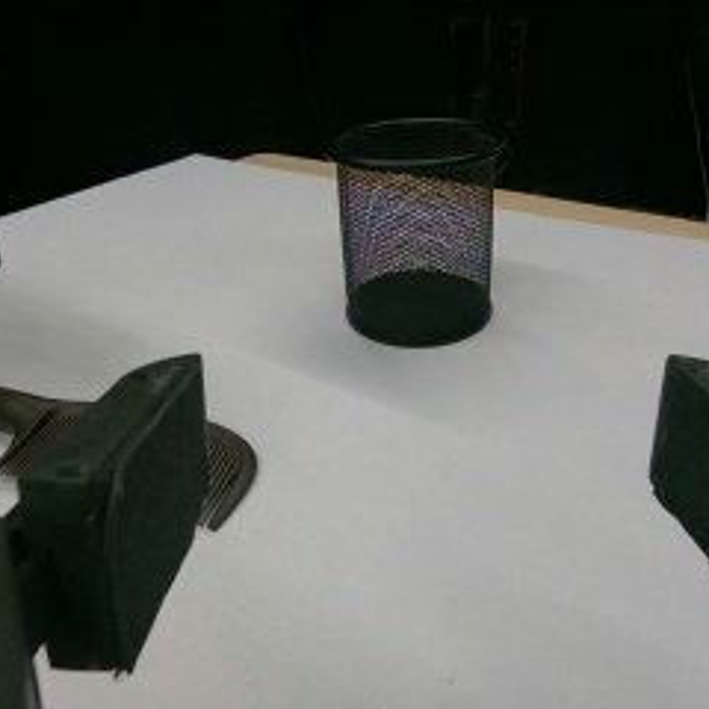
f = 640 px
Q1. What gripper opening do I need for the cup at 420,234?
A. 0.14m
B. 0.08m
A1. B. 0.08m

Q2. How long would the cup at 420,234 be if I held it up to a ruler?
A. 0.22m
B. 0.12m
C. 0.39m
D. 0.07m
A2. B. 0.12m

Q3. distance from camera to the cup at 420,234?
A. 0.55m
B. 0.17m
C. 1.00m
D. 0.30m
A3. D. 0.30m

